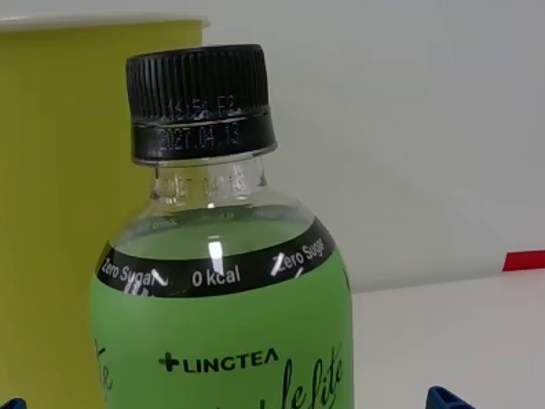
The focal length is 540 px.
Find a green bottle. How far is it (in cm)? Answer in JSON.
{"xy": [223, 340], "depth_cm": 10.3}
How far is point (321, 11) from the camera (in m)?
0.404
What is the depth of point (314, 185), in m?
0.455
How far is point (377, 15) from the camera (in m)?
0.410
